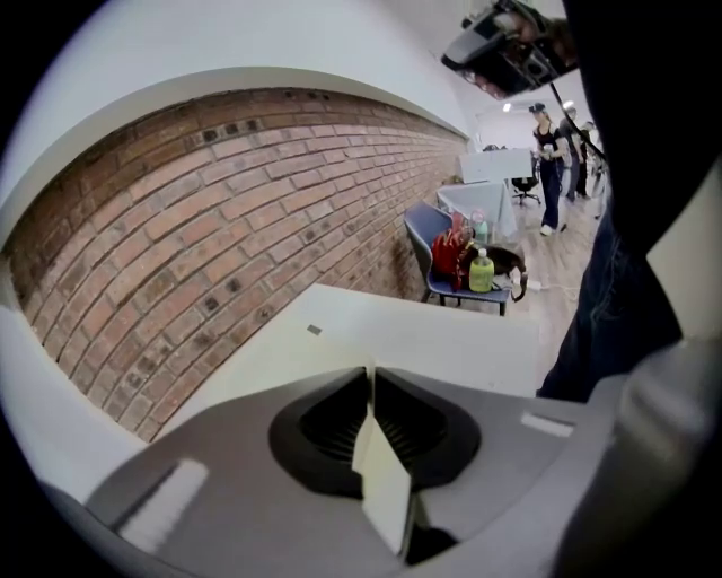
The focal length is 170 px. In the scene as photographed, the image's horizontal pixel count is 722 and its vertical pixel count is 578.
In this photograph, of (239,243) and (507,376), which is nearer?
(507,376)

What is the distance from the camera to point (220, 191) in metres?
0.334

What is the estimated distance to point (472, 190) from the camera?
1188 millimetres

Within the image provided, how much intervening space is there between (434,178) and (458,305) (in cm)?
118.1

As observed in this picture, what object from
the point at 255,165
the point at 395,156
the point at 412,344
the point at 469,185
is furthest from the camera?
the point at 469,185

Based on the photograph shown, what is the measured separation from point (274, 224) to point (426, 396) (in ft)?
1.809

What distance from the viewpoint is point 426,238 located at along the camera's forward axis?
0.818 m

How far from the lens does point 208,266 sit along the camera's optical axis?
34.2 centimetres

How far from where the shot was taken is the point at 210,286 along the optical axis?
351 millimetres

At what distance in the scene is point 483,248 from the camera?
0.609 metres

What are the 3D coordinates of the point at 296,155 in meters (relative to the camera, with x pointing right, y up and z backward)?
(-0.230, 0.445, -0.470)

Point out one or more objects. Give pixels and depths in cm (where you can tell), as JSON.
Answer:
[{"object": "green bottle", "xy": [482, 271], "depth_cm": 63.5}, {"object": "person", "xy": [549, 159]}]

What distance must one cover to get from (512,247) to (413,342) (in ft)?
2.310

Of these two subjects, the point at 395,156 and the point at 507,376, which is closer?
the point at 507,376

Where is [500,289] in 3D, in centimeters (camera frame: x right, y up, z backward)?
(61.9, -1.6, -64.9)

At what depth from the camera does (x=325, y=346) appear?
335mm

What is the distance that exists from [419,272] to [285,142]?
111.8 centimetres

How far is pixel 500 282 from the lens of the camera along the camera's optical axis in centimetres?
65.6
